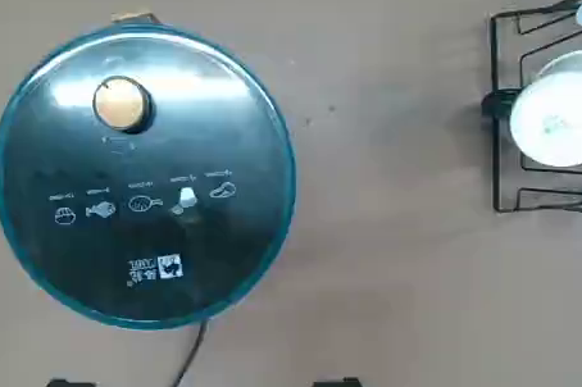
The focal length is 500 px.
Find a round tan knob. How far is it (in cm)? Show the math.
Position in the image: (122, 100)
Endpoints: (96, 91), (145, 115)
Apparent size = √((145 − 96)² + (115 − 91)²) = 55 px
Physical size ≈ 3.4 cm
Depth = focal length × physical size / apparent size = 500 × 3.4 / 55 = 30.9 cm
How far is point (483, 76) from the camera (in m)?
0.57
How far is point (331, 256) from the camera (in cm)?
61.2
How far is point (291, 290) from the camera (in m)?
0.62
